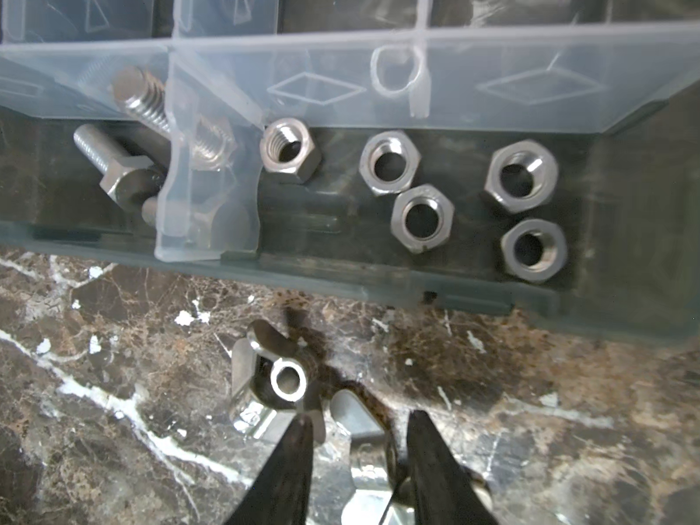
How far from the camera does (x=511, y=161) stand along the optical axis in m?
0.11

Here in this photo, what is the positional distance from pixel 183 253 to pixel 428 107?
0.10 meters

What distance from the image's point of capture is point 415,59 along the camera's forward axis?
80 millimetres

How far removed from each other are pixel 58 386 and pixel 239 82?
20.4 cm

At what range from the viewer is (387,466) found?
0.12 metres

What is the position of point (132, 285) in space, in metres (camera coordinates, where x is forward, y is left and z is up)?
(0.169, 0.121, -0.012)

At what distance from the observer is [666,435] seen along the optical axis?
4.30 inches

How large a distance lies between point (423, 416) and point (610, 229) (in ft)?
0.30

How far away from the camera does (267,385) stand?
5.50 inches

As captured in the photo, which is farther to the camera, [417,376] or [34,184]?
[34,184]

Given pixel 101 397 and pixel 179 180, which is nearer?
pixel 179 180

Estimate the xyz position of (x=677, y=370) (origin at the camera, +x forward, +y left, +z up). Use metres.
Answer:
(0.108, -0.125, -0.039)

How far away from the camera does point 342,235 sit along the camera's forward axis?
0.450 feet

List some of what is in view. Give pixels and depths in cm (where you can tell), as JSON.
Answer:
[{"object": "grey box", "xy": [351, 281]}, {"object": "silver hex nuts", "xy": [389, 163], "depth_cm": 12.8}, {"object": "see-through wall", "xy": [209, 182]}, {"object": "table", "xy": [77, 409], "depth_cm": 18.1}, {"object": "screws", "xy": [114, 163], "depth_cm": 13.8}, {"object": "shiny wing nut", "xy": [357, 409], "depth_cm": 13.1}]

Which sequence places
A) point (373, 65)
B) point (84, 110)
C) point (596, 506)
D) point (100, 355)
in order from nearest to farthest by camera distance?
point (373, 65)
point (596, 506)
point (84, 110)
point (100, 355)

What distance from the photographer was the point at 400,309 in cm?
13.3

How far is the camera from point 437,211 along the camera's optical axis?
0.12 metres

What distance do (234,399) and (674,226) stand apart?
170mm
